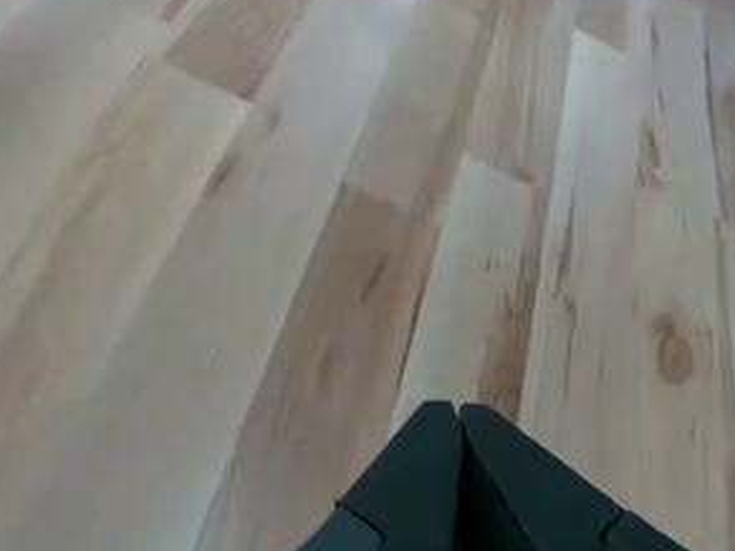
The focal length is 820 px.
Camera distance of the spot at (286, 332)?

It's roughly 27 cm from the lens.

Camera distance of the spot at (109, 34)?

It's roughly 32 cm from the lens.

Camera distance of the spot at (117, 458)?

It's roughly 22 cm from the lens.

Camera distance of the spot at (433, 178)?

It's roughly 34 cm from the lens.

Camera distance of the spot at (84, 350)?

It's roughly 24 cm from the lens.

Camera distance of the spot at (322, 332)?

It's roughly 27 cm from the lens.

